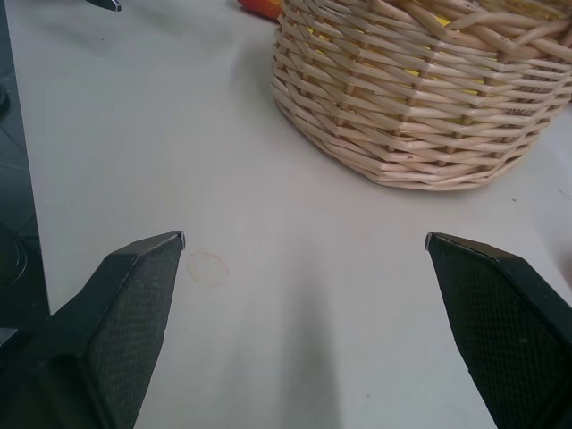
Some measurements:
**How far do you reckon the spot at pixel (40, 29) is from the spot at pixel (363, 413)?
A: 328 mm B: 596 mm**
A: 328 mm

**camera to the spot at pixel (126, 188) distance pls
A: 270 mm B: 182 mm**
B: 182 mm

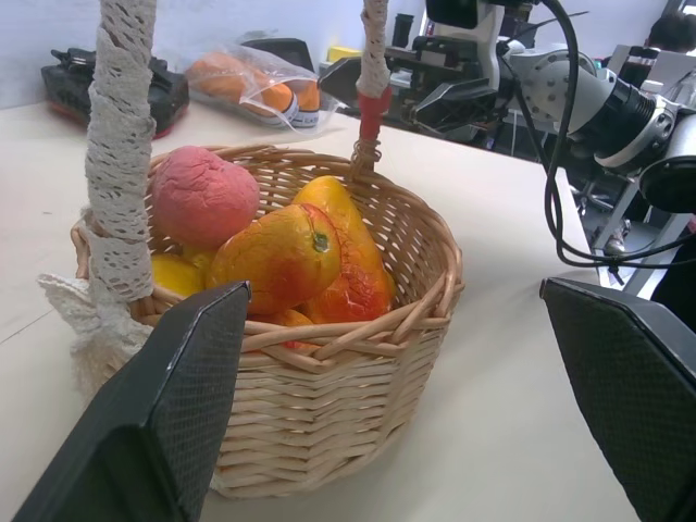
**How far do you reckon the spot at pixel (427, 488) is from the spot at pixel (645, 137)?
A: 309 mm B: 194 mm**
A: 309 mm

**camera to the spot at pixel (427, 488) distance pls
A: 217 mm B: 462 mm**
A: 217 mm

